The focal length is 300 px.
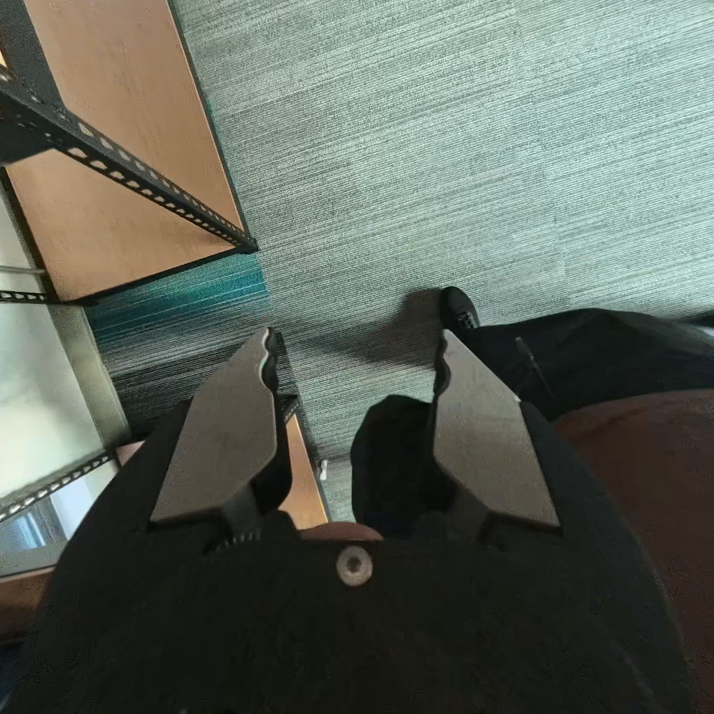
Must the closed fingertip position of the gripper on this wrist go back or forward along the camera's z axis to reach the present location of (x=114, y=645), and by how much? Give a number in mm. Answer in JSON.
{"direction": "back", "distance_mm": 110}

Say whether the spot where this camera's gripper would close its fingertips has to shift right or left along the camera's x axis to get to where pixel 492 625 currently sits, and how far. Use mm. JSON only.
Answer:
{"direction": "right", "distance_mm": 20}

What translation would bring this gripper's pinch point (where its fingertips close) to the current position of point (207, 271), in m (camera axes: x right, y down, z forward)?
(-0.482, -0.262, 0.816)

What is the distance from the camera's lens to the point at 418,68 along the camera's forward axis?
867 mm

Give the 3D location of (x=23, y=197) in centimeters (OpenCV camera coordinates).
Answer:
(-95.6, -45.7, 85.8)

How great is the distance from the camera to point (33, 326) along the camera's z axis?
2.746 ft

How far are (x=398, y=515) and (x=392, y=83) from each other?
1.119 m

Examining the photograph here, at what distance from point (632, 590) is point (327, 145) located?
1098 mm

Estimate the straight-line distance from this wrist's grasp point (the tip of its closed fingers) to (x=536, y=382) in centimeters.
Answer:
27.5

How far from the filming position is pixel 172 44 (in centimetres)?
80.0

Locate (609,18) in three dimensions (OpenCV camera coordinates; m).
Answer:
(0.700, -0.940, 0.831)

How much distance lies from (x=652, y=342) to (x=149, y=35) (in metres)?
1.297

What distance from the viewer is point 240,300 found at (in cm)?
97.9

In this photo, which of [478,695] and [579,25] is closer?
[478,695]

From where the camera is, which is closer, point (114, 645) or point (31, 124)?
point (114, 645)

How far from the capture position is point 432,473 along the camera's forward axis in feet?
0.233

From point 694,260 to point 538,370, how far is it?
1.033 metres

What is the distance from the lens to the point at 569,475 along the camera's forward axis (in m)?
0.068

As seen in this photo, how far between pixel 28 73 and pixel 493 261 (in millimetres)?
986

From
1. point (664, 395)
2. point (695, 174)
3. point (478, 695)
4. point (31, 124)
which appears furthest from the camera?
point (695, 174)

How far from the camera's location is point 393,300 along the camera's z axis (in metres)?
0.961

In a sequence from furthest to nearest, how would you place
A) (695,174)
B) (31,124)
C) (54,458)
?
(695,174) > (54,458) > (31,124)

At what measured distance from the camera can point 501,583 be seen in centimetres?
4.8

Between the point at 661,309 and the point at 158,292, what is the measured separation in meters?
1.596

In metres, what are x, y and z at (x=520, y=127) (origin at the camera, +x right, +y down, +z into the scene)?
(0.478, -0.672, 0.877)

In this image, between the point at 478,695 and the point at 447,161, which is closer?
the point at 478,695

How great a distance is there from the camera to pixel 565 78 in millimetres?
855
